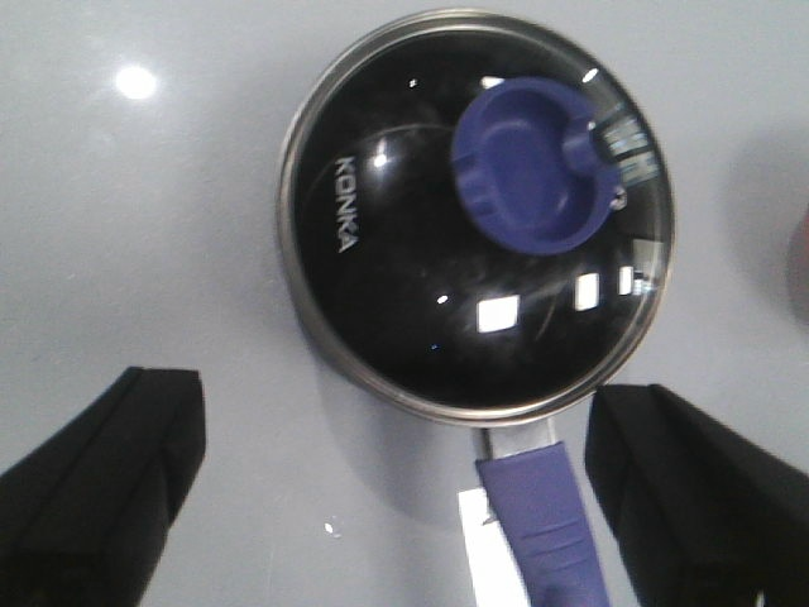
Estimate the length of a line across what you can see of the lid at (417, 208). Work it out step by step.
Actual size ≈ 15.9 cm
Endpoints: (281, 190), (670, 244)
Apparent size = √((670 − 281)² + (244 − 190)²) = 393 px
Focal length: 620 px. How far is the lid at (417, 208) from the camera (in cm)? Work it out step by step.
Distance from the camera = focal length × actual size / apparent size = 620 × 15.9 / 393 = 25.1 cm
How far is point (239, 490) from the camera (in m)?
0.298
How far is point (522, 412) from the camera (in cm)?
23.9
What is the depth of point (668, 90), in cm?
39.0
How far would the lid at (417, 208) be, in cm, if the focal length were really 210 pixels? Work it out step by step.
Distance from the camera = focal length × actual size / apparent size = 210 × 15.9 / 393 = 8.5 cm
